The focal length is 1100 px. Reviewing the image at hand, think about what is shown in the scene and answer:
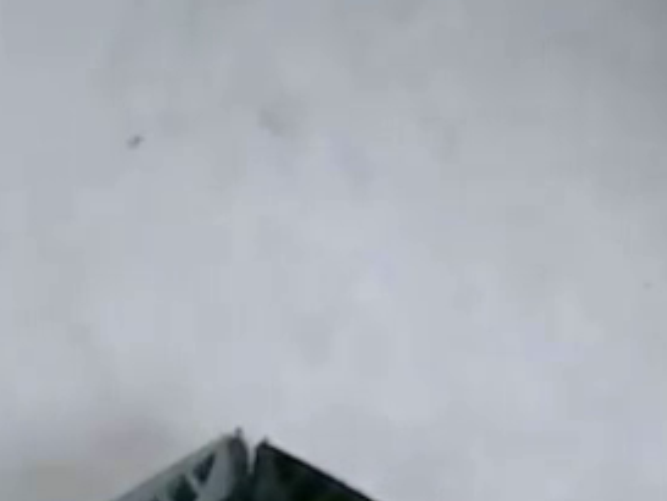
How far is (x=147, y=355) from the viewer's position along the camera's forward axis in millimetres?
159

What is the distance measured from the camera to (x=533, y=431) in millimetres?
151

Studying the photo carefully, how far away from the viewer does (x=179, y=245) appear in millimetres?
162

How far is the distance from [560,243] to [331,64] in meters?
0.043

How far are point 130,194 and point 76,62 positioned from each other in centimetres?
2.3

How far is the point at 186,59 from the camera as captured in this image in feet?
0.551

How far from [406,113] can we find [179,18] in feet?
0.126

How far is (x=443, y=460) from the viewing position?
0.496 ft

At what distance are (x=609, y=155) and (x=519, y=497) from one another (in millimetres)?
50

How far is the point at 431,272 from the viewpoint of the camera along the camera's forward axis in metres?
0.157

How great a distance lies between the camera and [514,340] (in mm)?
154

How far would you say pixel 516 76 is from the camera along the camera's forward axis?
16.2 cm

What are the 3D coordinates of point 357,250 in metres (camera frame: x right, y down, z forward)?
(0.004, 0.000, 0.159)

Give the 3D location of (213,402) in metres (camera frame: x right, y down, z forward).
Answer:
(-0.017, 0.022, 0.157)

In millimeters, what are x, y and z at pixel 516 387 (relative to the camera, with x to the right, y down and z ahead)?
(25, 19, 152)

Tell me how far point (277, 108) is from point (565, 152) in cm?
4.3

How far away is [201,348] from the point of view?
0.519ft

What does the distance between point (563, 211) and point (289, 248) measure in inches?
1.55
